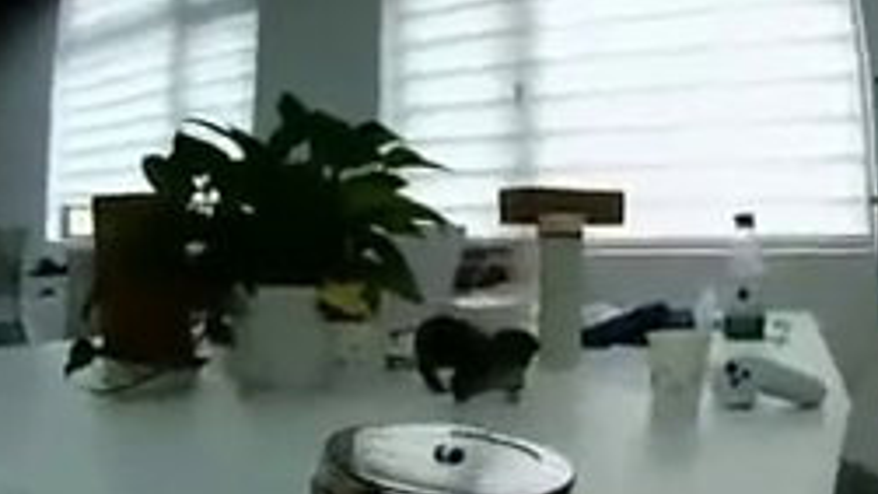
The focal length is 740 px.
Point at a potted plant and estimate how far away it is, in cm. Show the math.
Pixel: (295, 211)
Edges: (193, 278), (409, 196)
Span in pixels = √((409 − 193)² + (278 − 196)²) = 231 px
True span ≈ 28.7 cm
Distance from the camera = focal length × true span / span in pixels = 740 × 28.7 / 231 = 91.9 cm
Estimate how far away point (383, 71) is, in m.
2.74
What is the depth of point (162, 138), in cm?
346.1
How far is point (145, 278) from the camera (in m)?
1.00
